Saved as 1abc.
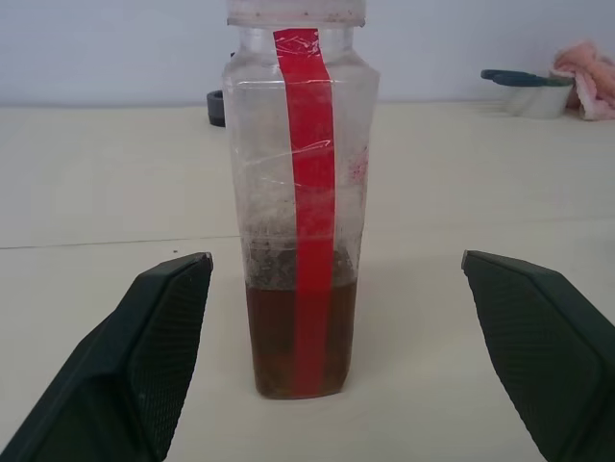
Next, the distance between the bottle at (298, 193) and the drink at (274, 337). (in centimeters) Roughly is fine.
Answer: 6
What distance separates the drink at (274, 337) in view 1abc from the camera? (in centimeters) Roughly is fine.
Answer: 15
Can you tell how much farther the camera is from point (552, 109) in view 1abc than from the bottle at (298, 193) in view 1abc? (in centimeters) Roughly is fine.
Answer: 46
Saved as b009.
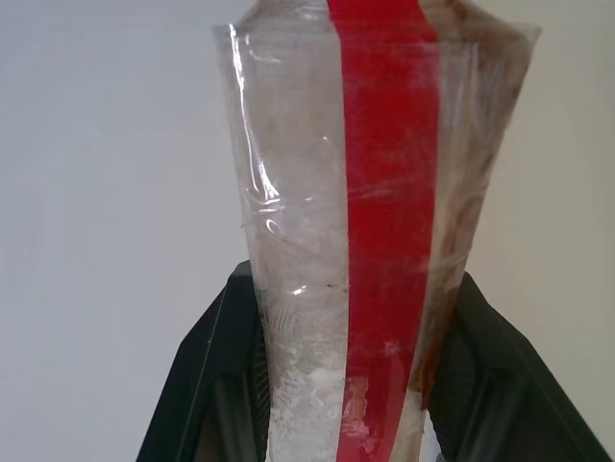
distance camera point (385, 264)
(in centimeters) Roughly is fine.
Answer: 6
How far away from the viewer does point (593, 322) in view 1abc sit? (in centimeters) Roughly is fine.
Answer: 6
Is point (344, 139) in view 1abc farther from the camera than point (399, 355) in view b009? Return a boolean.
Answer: true
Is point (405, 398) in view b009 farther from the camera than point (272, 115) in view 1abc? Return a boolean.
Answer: false
